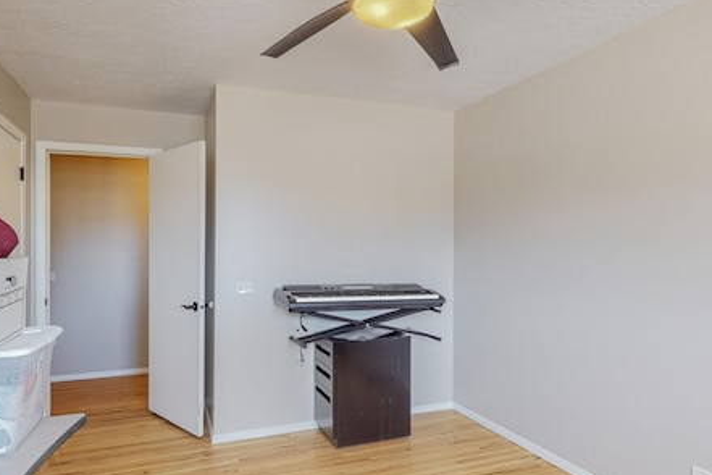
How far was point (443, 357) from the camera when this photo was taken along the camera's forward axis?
377 cm

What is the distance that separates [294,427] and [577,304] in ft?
6.73

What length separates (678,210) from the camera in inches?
91.5

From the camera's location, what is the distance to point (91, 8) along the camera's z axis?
202cm

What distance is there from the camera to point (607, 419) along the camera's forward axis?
8.56 ft

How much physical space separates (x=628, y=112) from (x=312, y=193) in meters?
1.95

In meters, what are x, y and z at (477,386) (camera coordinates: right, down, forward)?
(0.91, 1.15, 3.55)

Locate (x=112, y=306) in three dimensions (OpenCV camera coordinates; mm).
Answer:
(-2497, 701, 4353)

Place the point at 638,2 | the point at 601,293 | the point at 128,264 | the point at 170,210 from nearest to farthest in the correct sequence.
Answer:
the point at 638,2
the point at 601,293
the point at 170,210
the point at 128,264

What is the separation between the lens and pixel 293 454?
2.86 m

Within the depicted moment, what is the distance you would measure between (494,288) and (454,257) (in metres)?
0.50

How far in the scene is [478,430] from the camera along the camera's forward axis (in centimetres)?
337

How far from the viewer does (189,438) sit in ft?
9.92

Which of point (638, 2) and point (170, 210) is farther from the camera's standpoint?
point (170, 210)

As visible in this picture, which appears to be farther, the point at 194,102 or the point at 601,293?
the point at 194,102

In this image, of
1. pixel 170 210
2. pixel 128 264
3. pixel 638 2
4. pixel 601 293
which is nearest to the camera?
pixel 638 2

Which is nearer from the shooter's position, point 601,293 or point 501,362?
point 601,293

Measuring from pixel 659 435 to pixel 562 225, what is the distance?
1.20 meters

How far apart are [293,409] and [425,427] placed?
3.26 ft

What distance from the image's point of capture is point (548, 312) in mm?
2984

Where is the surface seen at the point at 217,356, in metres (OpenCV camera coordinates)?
(-0.97, 0.82, 3.02)

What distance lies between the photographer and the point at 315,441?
307cm

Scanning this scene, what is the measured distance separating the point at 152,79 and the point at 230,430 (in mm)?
2445
